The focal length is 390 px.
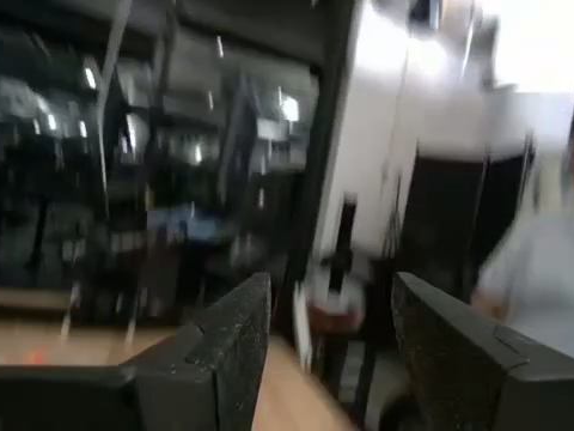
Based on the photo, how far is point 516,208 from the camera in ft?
7.704

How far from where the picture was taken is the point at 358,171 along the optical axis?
3036 millimetres

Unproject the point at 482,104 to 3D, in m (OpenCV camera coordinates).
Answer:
(1.547, -0.874, 3.022)

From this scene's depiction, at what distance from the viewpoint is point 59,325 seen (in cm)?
69.9

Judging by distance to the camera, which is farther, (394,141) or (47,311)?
(394,141)

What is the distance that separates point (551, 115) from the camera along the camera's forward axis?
280.1 centimetres

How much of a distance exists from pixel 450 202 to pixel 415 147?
0.548 meters

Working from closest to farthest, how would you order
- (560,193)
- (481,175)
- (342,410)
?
(342,410) < (560,193) < (481,175)

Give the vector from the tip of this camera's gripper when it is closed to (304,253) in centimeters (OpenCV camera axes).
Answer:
(2.5, 5.9, 70.2)

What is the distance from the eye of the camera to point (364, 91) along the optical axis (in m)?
2.976

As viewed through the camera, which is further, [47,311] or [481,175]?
[481,175]

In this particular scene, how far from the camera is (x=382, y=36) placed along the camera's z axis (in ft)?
9.575

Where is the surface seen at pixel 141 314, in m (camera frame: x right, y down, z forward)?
(-0.286, 0.195, 0.764)

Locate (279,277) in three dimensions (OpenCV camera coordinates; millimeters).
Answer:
(-17, 136, 855)

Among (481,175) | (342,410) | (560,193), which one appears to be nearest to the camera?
(342,410)

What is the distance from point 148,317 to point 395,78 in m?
2.776

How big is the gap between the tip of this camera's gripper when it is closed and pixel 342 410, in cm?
58.5

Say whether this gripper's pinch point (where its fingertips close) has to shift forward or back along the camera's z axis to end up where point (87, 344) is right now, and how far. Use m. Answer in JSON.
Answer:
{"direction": "forward", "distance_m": 0.545}

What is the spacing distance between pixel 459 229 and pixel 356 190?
809 millimetres

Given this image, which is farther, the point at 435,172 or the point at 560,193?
the point at 435,172

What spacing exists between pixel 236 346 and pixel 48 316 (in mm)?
793

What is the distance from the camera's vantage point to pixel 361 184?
10.003 ft

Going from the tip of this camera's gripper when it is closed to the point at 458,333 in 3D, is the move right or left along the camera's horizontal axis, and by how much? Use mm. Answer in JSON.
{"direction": "right", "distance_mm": 19}

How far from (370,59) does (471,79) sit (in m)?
0.827

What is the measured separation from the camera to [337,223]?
304.0 cm

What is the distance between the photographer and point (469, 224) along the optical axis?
2651mm

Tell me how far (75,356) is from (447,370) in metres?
0.672
